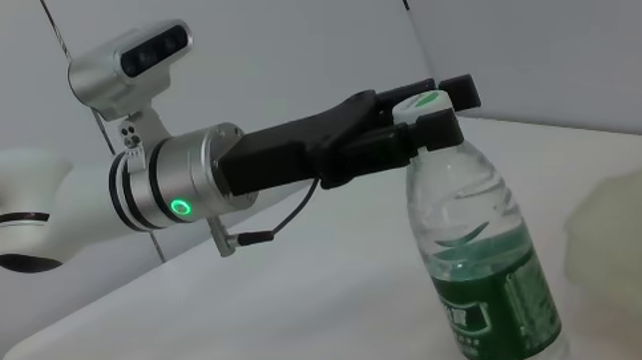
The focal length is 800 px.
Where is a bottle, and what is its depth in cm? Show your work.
Location: (469, 230)
Edge pixels: (437, 290), (534, 251)
Size in the image = √((534 - 437)² + (290 - 251)²) = 105 px
Physical size ≈ 5.7 cm
Depth = focal length × physical size / size in the image = 800 × 5.7 / 105 = 43.4 cm
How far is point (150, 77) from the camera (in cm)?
53.8
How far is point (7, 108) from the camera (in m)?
0.86
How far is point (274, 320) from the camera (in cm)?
67.7
